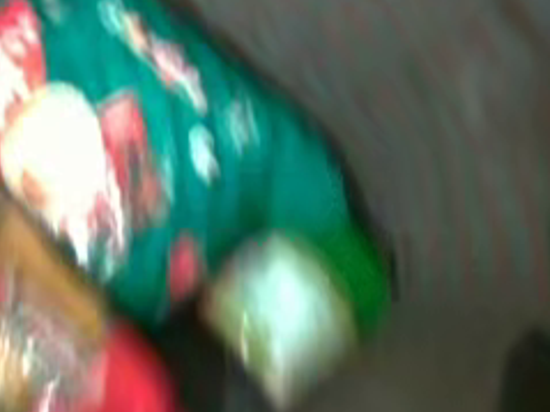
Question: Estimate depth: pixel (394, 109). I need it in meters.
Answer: 0.369

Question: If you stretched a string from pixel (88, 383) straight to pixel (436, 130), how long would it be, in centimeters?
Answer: 19.2

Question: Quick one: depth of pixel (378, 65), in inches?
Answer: 13.9

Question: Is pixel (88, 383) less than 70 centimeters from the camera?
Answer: Yes

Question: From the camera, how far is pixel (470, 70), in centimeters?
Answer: 31.5

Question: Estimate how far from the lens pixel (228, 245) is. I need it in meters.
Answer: 0.398

